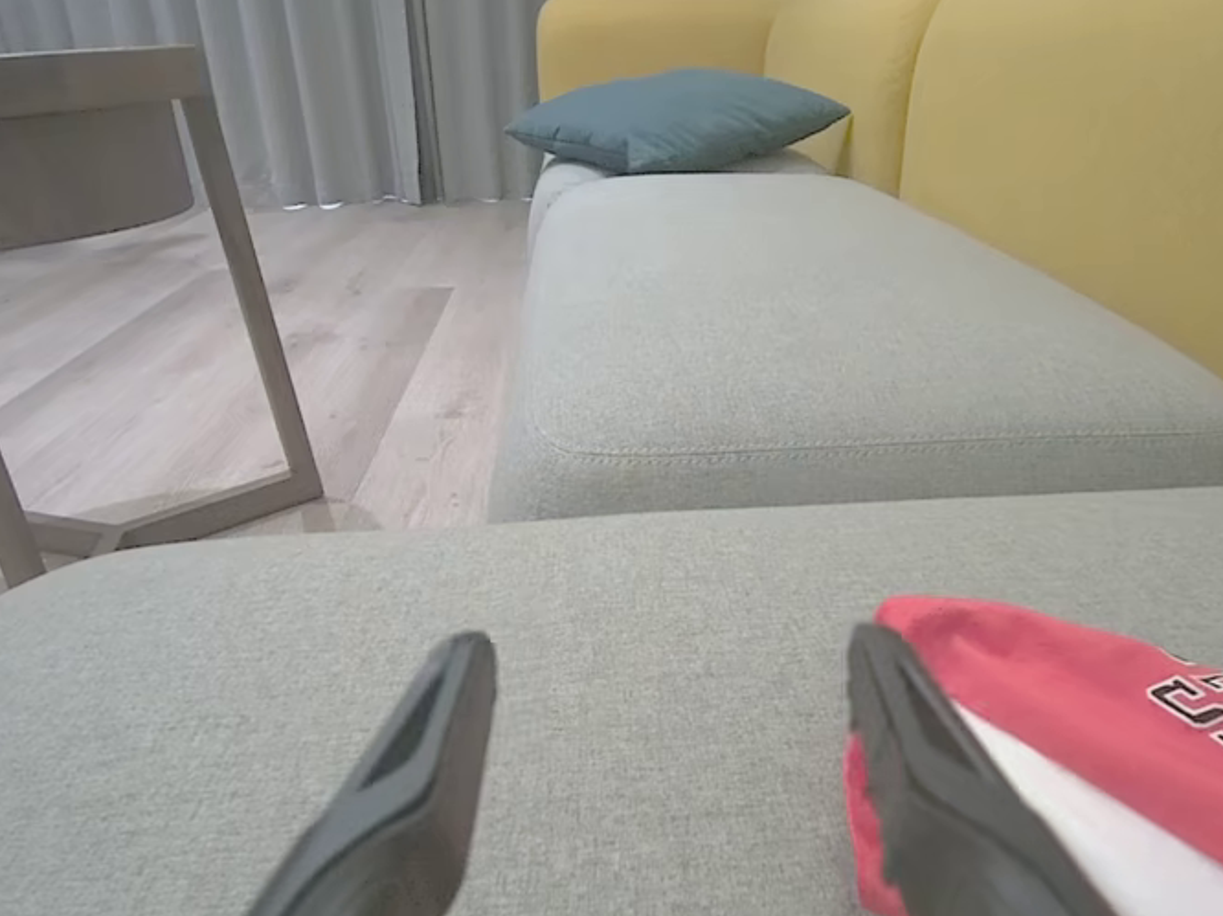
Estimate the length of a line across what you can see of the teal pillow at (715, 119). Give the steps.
Physical span: about 64.2 cm
Edge pixels: (509, 126), (847, 115)
Apparent span = sqrt((847 - 509)^2 + (126 - 115)^2) = 338 px
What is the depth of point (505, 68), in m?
3.265
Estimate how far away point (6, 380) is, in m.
1.718
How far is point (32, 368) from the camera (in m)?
1.777
